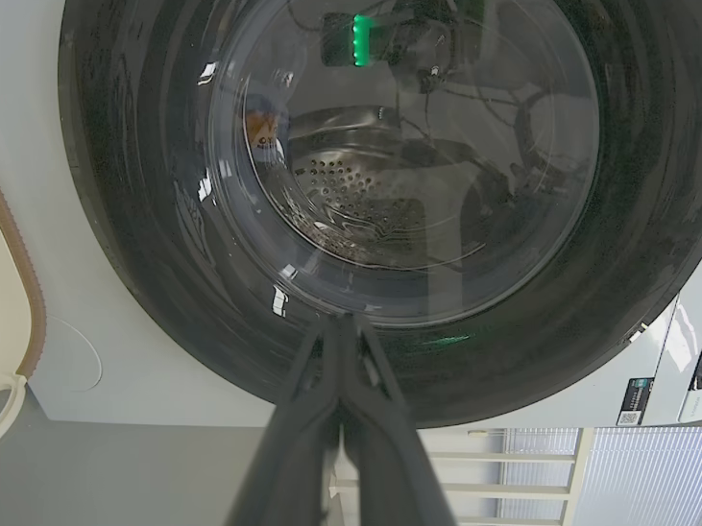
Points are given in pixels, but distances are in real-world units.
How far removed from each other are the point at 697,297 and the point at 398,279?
234 mm

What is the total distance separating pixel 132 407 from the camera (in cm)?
51.4

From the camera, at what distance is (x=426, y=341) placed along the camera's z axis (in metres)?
0.387

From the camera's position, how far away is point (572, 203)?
33.8cm

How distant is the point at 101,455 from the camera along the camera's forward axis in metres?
0.663

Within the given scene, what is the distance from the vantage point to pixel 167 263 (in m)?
0.360

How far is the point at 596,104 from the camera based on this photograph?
30.5cm

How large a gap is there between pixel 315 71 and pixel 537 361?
0.279 metres

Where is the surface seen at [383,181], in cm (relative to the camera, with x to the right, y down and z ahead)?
(2.5, -6.6, 37.7)

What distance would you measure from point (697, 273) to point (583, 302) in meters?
0.092

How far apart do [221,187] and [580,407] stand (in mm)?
371

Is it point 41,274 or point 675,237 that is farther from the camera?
point 41,274

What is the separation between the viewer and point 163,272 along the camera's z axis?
36.2 cm

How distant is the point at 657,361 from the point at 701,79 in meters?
0.236

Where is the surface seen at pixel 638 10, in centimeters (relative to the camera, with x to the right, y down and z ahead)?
(16.8, -14.8, 26.3)

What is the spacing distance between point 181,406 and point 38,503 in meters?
0.235

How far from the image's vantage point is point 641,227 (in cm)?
31.5

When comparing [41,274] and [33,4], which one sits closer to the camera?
[33,4]

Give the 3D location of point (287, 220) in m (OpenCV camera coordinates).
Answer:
(-0.055, -0.037, 0.398)

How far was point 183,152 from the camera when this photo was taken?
335 mm
